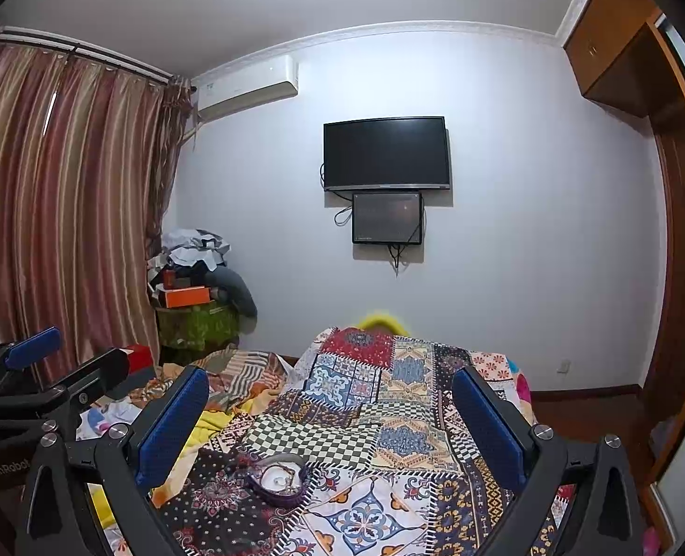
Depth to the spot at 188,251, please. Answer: Roughly 1.66 m from the viewpoint.
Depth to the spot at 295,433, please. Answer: Roughly 0.51 m from the viewpoint.
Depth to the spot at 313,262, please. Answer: Roughly 1.79 m from the viewpoint.
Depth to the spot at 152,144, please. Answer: Roughly 1.69 m from the viewpoint.
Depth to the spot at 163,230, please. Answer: Roughly 1.99 m from the viewpoint.
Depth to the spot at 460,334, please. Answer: Roughly 1.59 m from the viewpoint.
